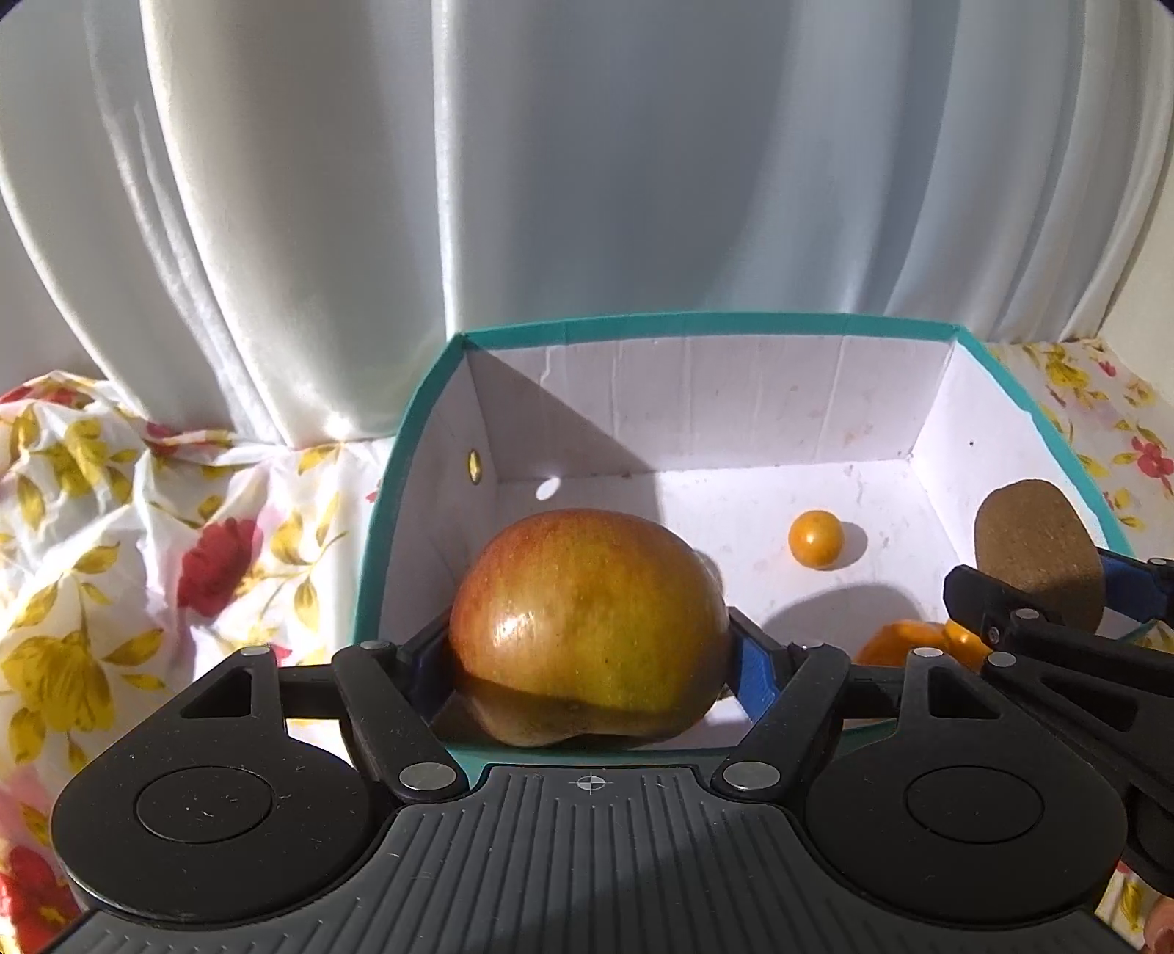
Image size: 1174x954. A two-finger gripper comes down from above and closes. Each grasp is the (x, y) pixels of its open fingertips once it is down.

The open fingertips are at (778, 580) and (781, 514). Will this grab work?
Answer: No

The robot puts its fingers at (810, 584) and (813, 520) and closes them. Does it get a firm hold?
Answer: Yes

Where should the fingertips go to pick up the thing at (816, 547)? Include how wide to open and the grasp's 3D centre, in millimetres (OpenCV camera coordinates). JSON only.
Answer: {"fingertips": [[768, 543], [853, 566]], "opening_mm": 49, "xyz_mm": [119, 37, 275]}

